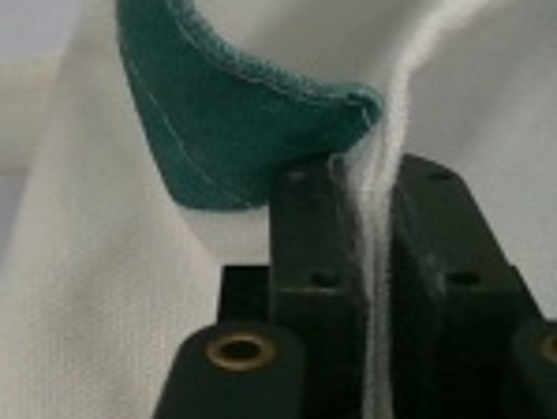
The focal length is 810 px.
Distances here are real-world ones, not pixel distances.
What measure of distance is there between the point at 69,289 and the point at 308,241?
64mm

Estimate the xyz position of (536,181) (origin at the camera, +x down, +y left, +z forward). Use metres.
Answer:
(-0.005, -0.047, 0.148)

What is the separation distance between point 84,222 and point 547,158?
0.085 m

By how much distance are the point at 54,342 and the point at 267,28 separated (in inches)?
3.02

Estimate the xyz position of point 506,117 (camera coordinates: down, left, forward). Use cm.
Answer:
(-1.8, -4.3, 15.4)

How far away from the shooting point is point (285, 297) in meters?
0.077

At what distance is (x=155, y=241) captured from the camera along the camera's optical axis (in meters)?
0.138

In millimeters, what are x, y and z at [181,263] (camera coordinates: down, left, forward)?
(9, 16, 135)

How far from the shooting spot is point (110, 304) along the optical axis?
0.442ft

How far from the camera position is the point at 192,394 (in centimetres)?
6.7

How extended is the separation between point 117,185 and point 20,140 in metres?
0.029

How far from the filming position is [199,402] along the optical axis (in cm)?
6.6

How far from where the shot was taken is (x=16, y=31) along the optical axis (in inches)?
6.63

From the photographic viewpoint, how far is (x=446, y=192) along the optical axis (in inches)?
3.76

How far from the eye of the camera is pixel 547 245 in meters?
0.143

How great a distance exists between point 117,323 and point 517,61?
9.1 centimetres

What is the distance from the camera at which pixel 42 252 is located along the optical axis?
14.1cm
